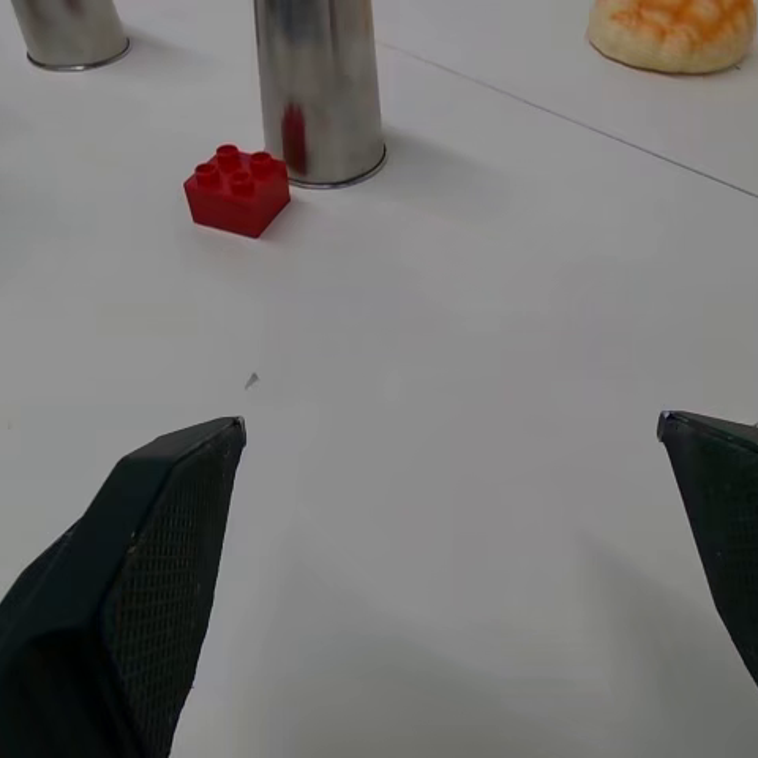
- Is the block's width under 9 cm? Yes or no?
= Yes
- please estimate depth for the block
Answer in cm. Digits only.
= 24.4
